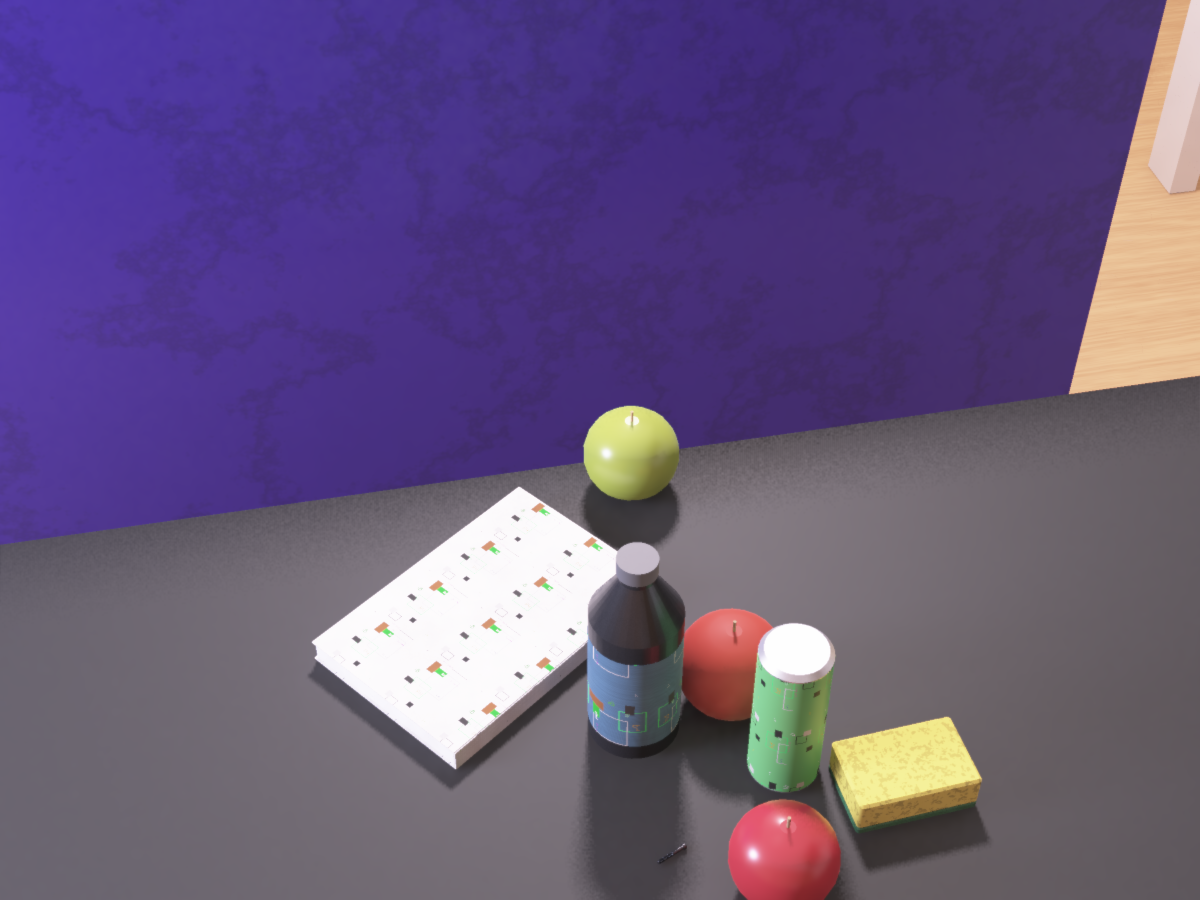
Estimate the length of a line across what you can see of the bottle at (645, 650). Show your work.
Actual size: about 6.8 cm
Endpoints: (587, 650), (683, 650)
Apparent size = 683 - 587 = 96 px
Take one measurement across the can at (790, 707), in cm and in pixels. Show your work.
Actual size: about 5.1 cm
Endpoints: (753, 704), (827, 711)
Apparent size = sqrt((827 - 753)^2 + (711 - 704)^2) = 74 px
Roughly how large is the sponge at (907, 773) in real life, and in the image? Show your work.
Actual size: about 9.8 cm
Endpoints: (837, 790), (970, 759)
Apparent size = sqrt((970 - 837)^2 + (790 - 759)^2) = 137 px
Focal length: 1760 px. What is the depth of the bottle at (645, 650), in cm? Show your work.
Distance = focal length * actual size / apparent size = 1760 * 6.8 / 96 = 124.7 cm
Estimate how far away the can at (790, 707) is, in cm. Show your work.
Distance = focal length * actual size / apparent size = 1760 * 5.1 / 74 = 121.3 cm
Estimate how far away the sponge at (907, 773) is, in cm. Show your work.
Distance = focal length * actual size / apparent size = 1760 * 9.8 / 137 = 125.9 cm
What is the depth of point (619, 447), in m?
1.448
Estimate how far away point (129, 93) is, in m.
1.519
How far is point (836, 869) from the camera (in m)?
1.182
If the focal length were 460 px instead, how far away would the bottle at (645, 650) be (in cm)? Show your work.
Distance = focal length * actual size / apparent size = 460 * 6.8 / 96 = 32.6 cm
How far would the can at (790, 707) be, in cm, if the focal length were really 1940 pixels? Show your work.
Distance = focal length * actual size / apparent size = 1940 * 5.1 / 74 = 133.7 cm
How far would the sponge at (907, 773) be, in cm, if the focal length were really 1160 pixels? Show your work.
Distance = focal length * actual size / apparent size = 1160 * 9.8 / 137 = 83.0 cm
